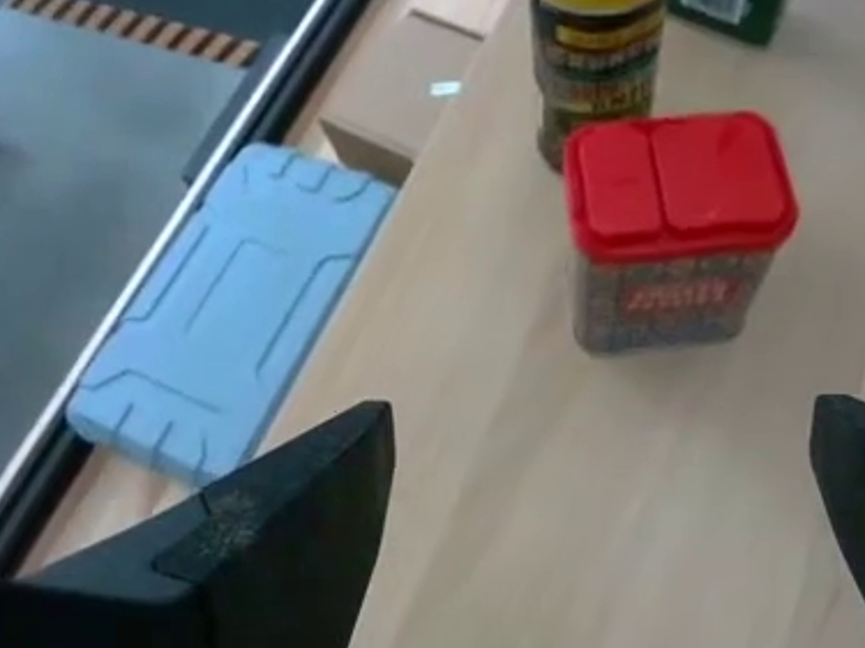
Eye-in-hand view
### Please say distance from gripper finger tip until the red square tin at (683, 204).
Something like 12.3 cm.

